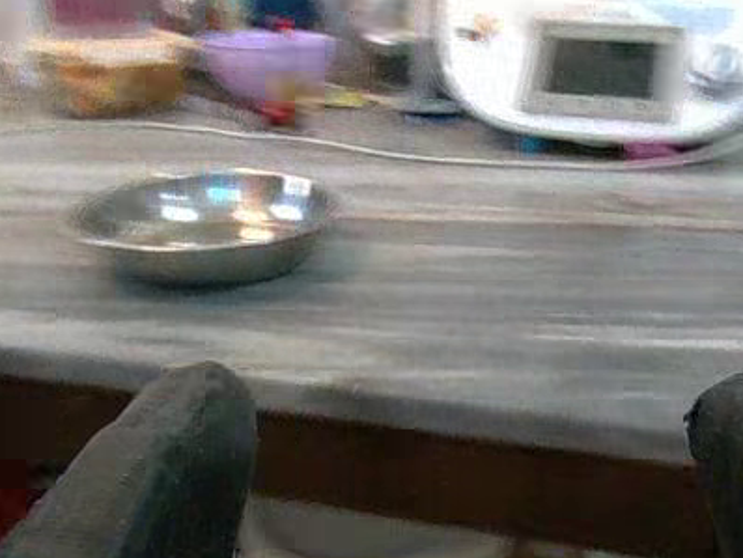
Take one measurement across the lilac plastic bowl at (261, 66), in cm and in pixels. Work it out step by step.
Actual size ≈ 12.0 cm
Opposite edges: (208, 66), (327, 66)
Apparent size = 327 − 208 = 119 px
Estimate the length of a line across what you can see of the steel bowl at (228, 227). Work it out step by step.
Actual size ≈ 12.5 cm
Opposite edges: (71, 227), (323, 227)
Apparent size = 323 − 71 = 252 px
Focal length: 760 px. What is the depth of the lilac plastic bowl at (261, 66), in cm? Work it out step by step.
Depth = focal length × actual size ÷ apparent size = 760 × 12.0 ÷ 119 = 76.6 cm
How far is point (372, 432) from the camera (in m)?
0.30
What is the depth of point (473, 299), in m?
0.37
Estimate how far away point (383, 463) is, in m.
0.31
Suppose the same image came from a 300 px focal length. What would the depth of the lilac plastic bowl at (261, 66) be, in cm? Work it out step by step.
Depth = focal length × actual size ÷ apparent size = 300 × 12.0 ÷ 119 = 30.3 cm
